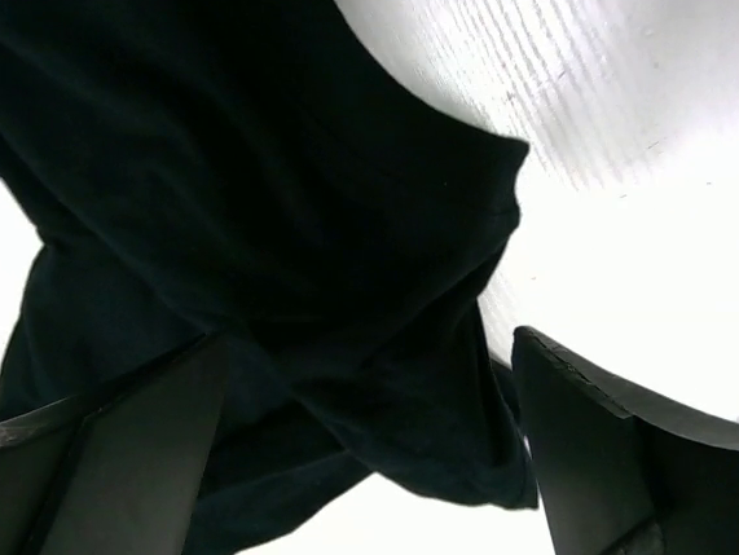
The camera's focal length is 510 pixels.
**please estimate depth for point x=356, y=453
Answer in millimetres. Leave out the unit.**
178

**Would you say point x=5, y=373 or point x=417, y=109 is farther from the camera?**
point x=5, y=373

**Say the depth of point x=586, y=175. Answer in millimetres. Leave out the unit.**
168

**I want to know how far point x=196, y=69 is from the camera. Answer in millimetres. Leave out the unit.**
115

